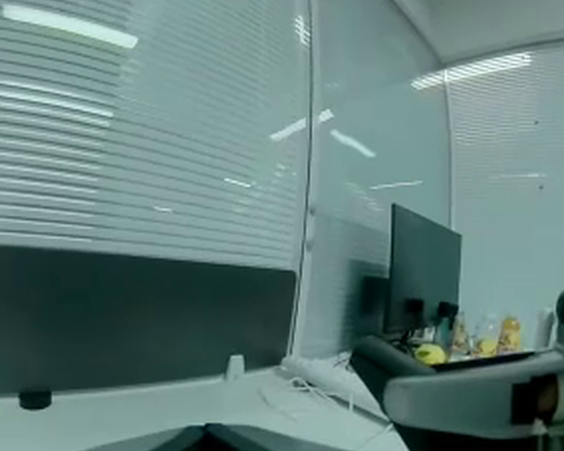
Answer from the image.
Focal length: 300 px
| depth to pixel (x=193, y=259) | 56.8 centimetres |
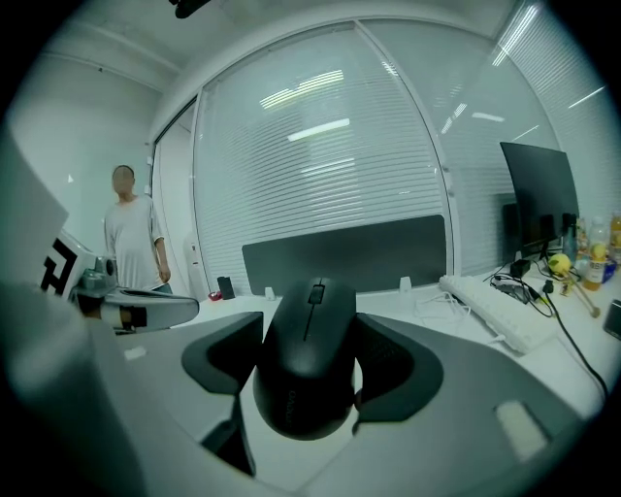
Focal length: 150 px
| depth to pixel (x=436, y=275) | 41.2 centimetres |
